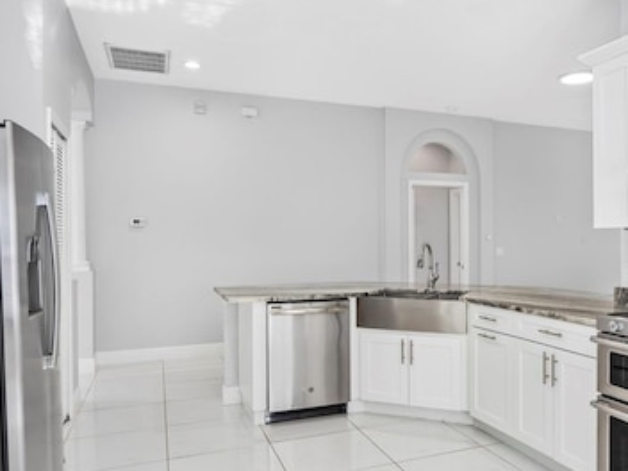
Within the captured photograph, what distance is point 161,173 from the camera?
21.0ft

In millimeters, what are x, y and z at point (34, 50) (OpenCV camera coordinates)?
(-1473, -985, 3360)

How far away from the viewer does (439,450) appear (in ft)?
10.9

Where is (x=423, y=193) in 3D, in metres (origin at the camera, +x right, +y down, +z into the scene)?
(1.67, -0.63, 8.63)

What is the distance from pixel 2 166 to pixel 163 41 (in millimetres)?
2914

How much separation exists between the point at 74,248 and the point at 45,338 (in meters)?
3.04

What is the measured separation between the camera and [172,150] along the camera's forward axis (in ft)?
21.1

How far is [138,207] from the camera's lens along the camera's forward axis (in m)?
6.32

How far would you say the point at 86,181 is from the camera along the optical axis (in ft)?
20.3

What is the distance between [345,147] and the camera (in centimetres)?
708

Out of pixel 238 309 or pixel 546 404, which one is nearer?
pixel 546 404

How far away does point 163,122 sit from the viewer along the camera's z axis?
6402 millimetres

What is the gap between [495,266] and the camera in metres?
7.83

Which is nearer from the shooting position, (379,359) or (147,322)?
(379,359)

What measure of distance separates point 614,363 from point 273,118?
5087 mm

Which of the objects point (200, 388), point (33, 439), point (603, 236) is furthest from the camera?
point (603, 236)

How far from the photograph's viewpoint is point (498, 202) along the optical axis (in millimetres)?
7873

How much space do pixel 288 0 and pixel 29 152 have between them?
2150mm

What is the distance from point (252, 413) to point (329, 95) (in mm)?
3872

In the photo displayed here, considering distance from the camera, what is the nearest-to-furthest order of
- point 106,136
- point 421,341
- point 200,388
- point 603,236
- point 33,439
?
point 33,439 → point 421,341 → point 200,388 → point 106,136 → point 603,236

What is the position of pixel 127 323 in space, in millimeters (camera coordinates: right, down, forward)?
(-1887, 918, 6248)

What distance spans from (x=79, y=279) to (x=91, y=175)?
1243 mm

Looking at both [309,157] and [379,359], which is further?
[309,157]
